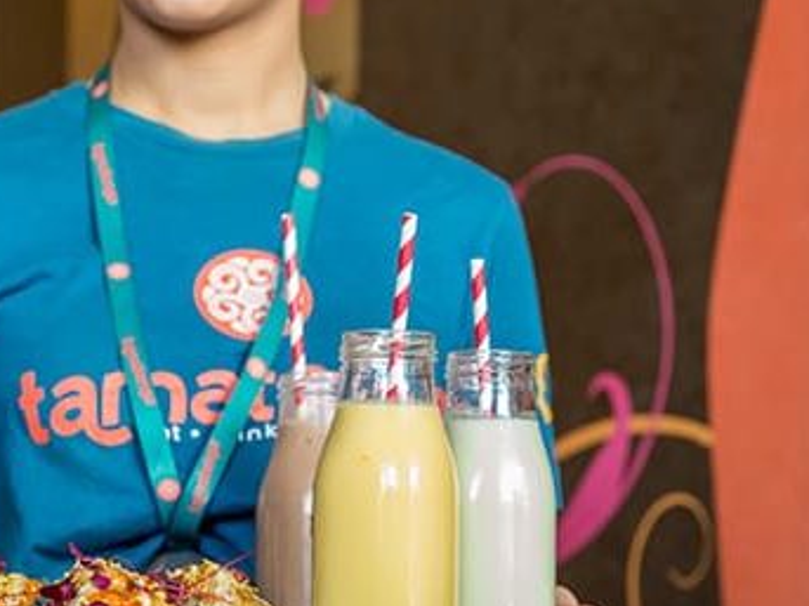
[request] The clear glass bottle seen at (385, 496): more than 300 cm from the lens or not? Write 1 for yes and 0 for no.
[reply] 0
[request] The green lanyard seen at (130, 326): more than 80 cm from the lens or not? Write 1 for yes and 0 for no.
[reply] 1
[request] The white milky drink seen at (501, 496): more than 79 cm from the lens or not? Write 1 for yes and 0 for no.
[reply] 1
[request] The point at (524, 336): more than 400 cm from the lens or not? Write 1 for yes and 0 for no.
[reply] 0
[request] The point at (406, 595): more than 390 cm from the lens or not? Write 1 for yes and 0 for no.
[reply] 0
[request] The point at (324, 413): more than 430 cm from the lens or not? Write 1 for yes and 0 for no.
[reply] 0
